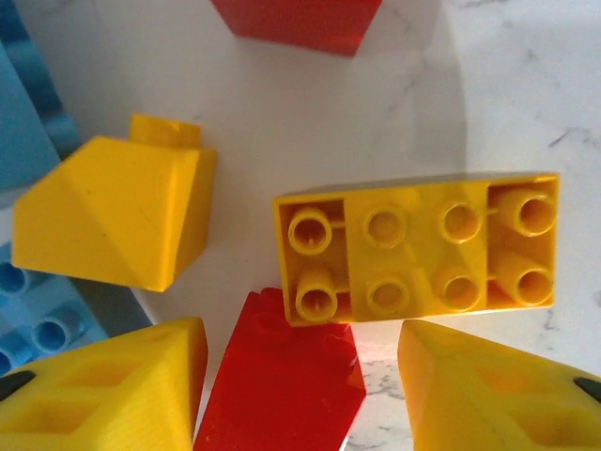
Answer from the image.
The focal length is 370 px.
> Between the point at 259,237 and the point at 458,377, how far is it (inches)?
I'd say 2.4 in.
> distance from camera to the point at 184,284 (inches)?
It's about 4.2 in away.
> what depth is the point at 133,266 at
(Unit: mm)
The point at 133,266 sits about 73 mm away.
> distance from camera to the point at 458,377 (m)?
About 0.065 m.
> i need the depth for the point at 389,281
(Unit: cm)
That's 8.2 cm.
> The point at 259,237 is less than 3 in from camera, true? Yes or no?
no
